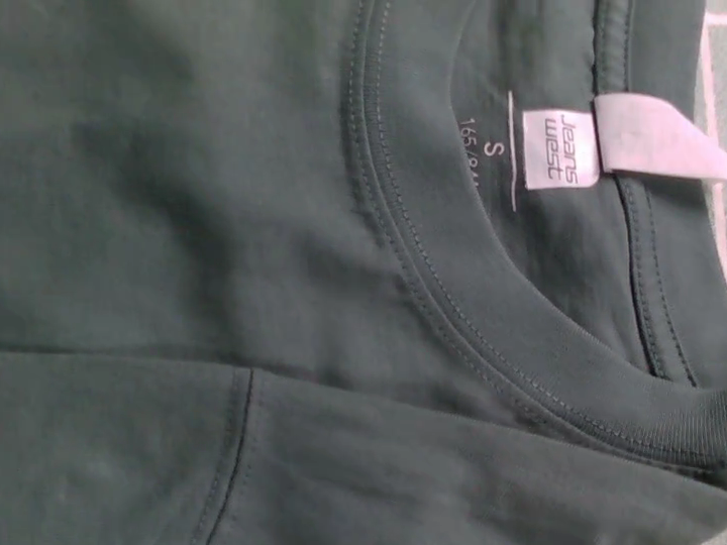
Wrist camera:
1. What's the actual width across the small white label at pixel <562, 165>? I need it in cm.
Probably around 1.9 centimetres.
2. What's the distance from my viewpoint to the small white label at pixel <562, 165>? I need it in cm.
Depth: 23.5 centimetres.
